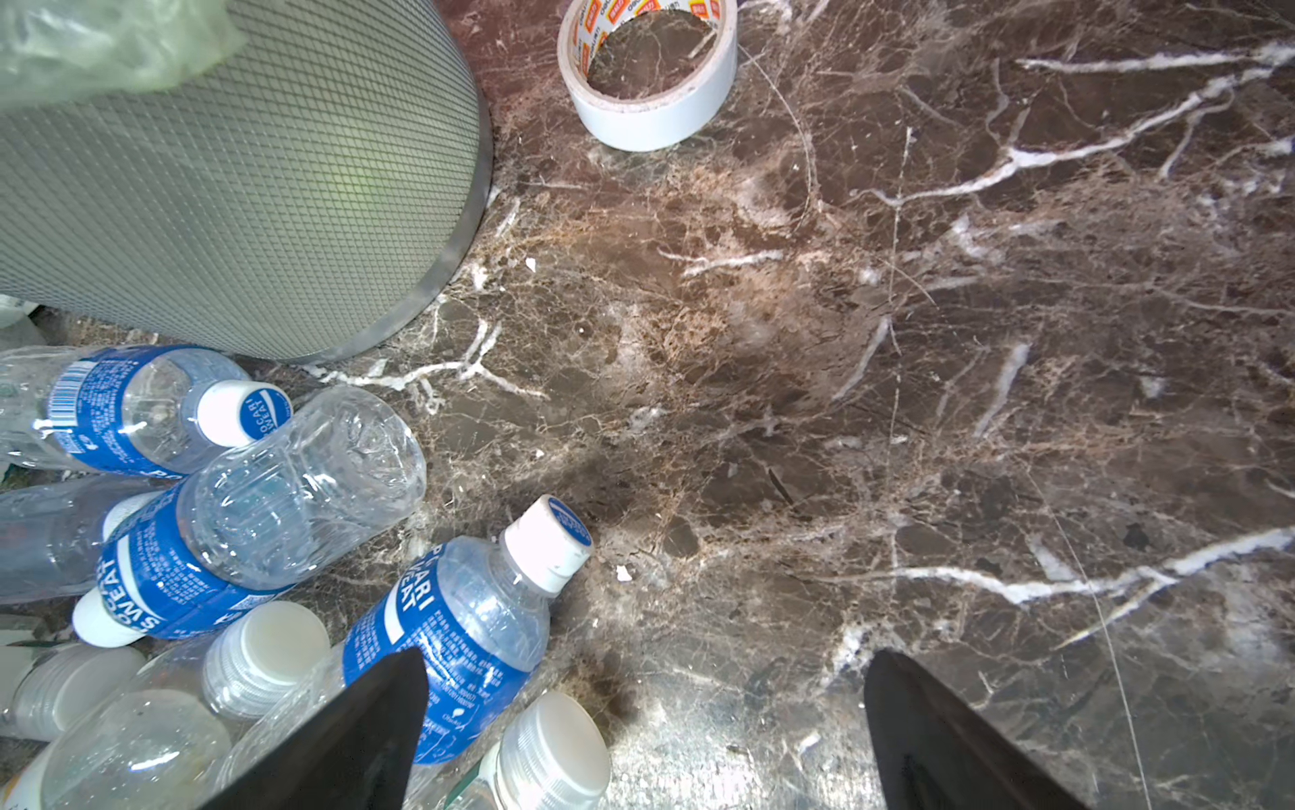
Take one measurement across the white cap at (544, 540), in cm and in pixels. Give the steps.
Real size ≈ 2.8 cm
Opposite edges: (521, 516), (575, 571)
Size in pixels = sqrt((575 - 521)^2 + (571 - 516)^2) = 77 px
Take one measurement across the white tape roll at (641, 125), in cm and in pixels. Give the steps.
Real size ≈ 8.7 cm
Opposite edges: (562, 75), (734, 75)
Size in pixels = 734 - 562 = 172 px
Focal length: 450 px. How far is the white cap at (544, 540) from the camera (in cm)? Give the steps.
Distance from the camera = focal length * real size / size in pixels = 450 * 2.8 / 77 = 16.4 cm
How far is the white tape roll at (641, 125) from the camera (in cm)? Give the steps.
Distance from the camera = focal length * real size / size in pixels = 450 * 8.7 / 172 = 22.8 cm
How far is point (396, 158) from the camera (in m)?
0.199
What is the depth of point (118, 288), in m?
0.174
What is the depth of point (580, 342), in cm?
23.1
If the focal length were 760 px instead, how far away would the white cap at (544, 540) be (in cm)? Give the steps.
Distance from the camera = focal length * real size / size in pixels = 760 * 2.8 / 77 = 27.6 cm
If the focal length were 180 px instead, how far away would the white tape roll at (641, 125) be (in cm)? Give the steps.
Distance from the camera = focal length * real size / size in pixels = 180 * 8.7 / 172 = 9.1 cm
